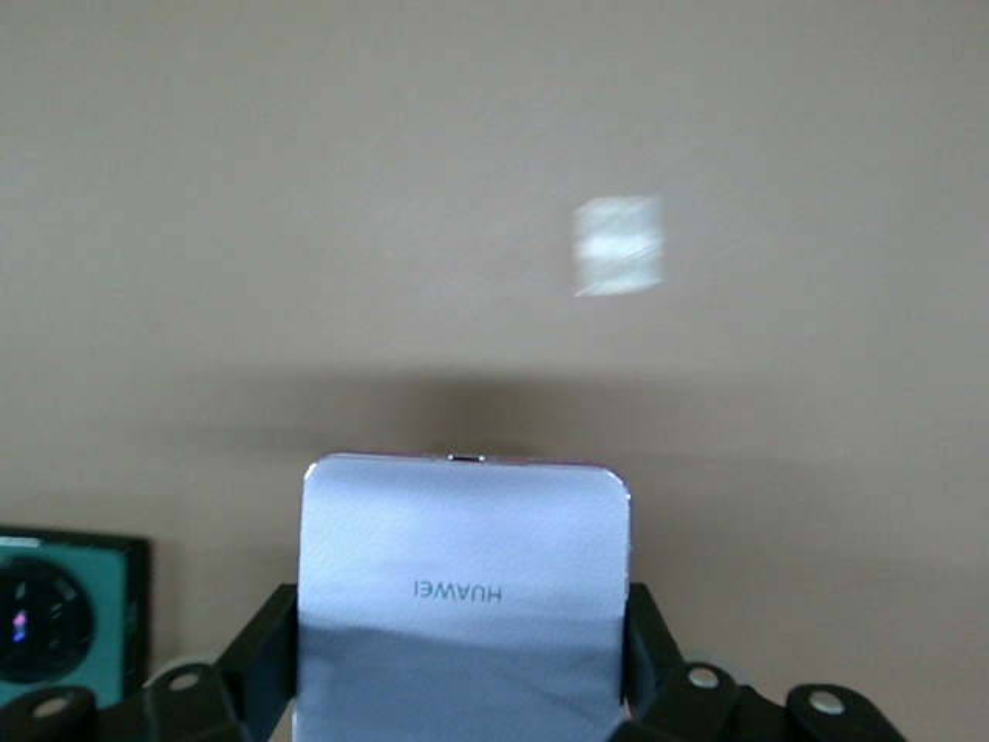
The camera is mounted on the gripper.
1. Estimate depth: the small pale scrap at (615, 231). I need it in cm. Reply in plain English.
The distance between the lens and the small pale scrap at (615, 231) is 20.4 centimetres.
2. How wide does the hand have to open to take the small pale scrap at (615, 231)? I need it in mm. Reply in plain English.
The span of the small pale scrap at (615, 231) from edge to edge is 29 millimetres.
